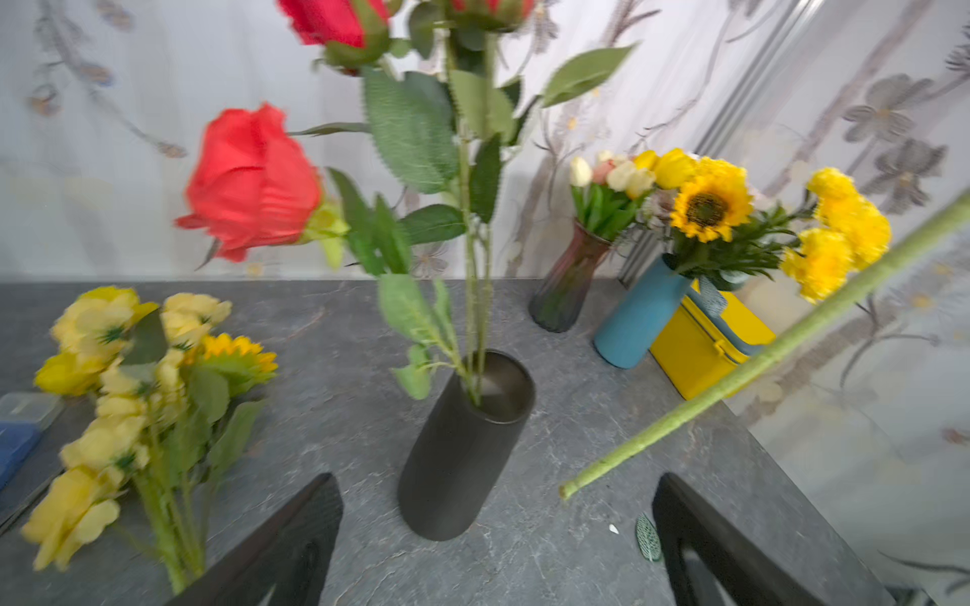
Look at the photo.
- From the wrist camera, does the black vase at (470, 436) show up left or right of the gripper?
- left
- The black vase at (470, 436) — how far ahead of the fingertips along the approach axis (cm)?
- 12.5 cm
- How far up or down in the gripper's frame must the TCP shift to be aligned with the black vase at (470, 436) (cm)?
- 11.6 cm down
